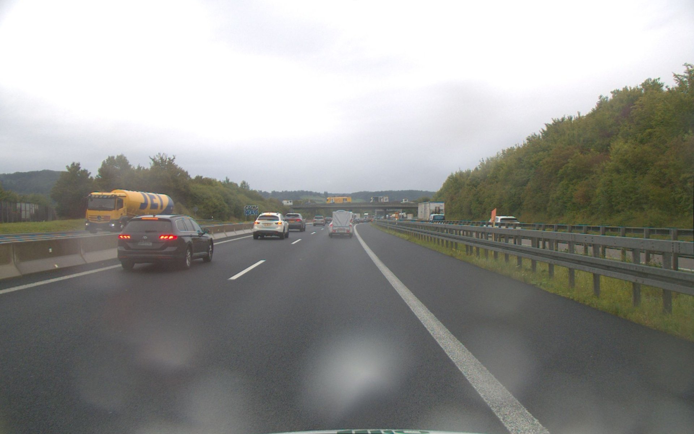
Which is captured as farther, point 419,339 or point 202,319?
point 202,319

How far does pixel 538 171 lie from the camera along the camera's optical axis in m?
65.5

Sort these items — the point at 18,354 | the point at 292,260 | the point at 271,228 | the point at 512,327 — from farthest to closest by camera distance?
the point at 271,228, the point at 292,260, the point at 512,327, the point at 18,354

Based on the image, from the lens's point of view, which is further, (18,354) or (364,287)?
(364,287)

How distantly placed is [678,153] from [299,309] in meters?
38.0

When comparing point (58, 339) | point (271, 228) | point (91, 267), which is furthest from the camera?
point (271, 228)

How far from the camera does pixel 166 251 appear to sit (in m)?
14.8

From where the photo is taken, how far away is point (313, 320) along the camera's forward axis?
8.67 meters

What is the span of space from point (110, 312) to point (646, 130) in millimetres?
51272

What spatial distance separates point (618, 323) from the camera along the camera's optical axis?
8629 millimetres

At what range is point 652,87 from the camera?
6128 cm

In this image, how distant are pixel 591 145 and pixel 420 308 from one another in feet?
188

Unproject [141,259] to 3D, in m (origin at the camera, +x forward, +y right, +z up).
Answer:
(14.61, -5.29, -1.10)

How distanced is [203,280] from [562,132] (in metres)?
60.3

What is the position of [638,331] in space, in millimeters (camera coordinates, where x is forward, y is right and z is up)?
(8064, 3942, -1554)

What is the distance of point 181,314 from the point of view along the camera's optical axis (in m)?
9.12

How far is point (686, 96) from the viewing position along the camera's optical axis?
146 feet

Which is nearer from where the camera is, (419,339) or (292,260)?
(419,339)

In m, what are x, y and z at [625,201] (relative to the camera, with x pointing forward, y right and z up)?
(45.57, 21.34, 0.85)

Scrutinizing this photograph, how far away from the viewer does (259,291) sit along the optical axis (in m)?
11.9

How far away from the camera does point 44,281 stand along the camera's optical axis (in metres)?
13.2

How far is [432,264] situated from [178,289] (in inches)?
370

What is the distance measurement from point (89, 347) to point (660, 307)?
876 centimetres
